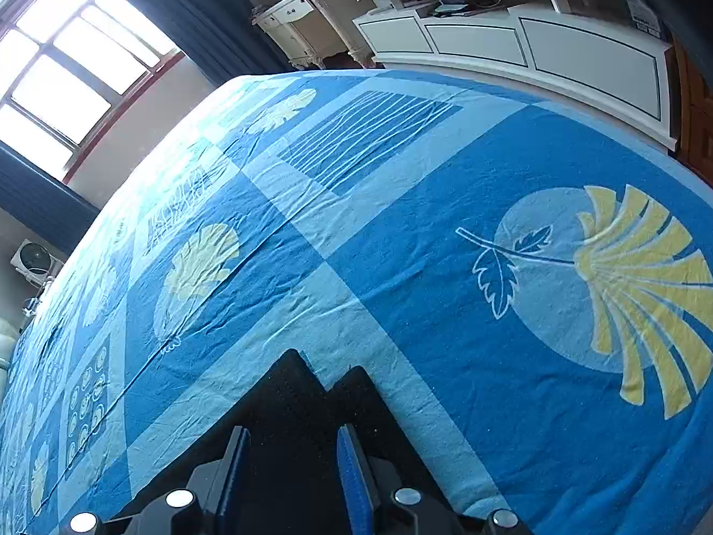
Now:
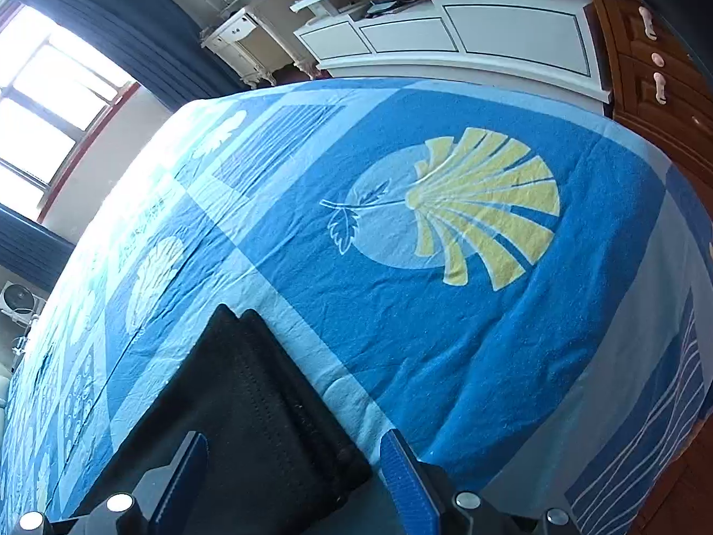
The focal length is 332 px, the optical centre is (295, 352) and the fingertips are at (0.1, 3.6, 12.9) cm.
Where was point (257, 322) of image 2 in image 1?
[366, 385]
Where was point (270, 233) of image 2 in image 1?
[380, 254]
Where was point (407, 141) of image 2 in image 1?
[562, 178]
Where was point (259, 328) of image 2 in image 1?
[367, 396]
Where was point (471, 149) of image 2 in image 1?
[637, 216]
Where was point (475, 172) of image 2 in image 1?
[646, 251]
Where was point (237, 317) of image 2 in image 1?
[316, 373]
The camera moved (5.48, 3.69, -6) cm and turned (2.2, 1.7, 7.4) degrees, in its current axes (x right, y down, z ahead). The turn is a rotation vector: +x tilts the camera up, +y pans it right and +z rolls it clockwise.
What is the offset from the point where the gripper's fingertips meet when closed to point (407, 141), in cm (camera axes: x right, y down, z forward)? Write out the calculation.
In image 1: (562, 178)
Lens distortion: too large to triangulate
Estimated depth ~ 19.0 cm
Right of the camera ~ 7.9 cm
Down from the camera ~ -15.0 cm
Offset = (right, down, depth) - fingertips = (7.9, -15.0, 19.0) - (0.1, 3.6, 12.9) = (7.8, -18.6, 6.1) cm
Between the fingers? no
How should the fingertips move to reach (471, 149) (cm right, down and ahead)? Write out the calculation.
In image 1: (637, 216)
Lens distortion: too large to triangulate
Estimated depth ~ 15.5 cm
Right of the camera ~ 10.9 cm
Down from the camera ~ -12.6 cm
Offset = (right, down, depth) - fingertips = (10.9, -12.6, 15.5) - (0.1, 3.6, 12.9) = (10.8, -16.2, 2.6) cm
Between the fingers? no
